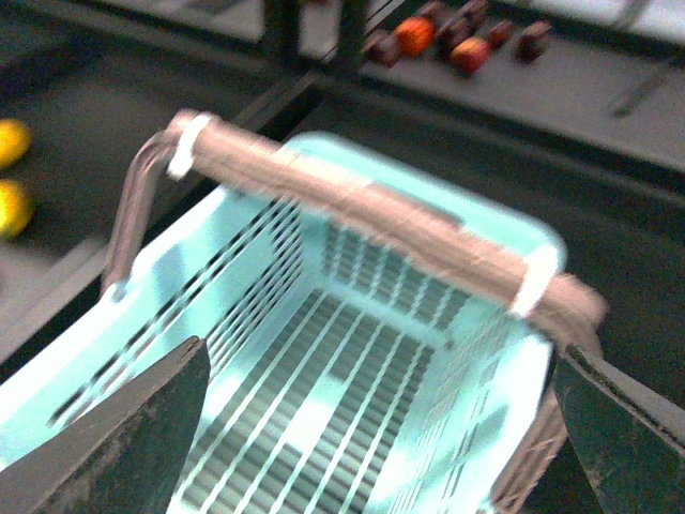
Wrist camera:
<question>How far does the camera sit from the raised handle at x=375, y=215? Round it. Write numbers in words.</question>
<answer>twenty-three centimetres</answer>
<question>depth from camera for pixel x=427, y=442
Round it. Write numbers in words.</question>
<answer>thirty-nine centimetres</answer>
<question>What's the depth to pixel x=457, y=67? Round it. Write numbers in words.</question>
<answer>ninety-seven centimetres</answer>
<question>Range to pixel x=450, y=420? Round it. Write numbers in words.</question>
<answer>thirty-seven centimetres</answer>
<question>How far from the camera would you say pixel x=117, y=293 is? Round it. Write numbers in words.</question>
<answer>twenty-seven centimetres</answer>
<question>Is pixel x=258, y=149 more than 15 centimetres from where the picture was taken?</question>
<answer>yes</answer>
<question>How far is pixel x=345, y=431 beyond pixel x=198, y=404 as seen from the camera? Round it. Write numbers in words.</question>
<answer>thirty-four centimetres</answer>
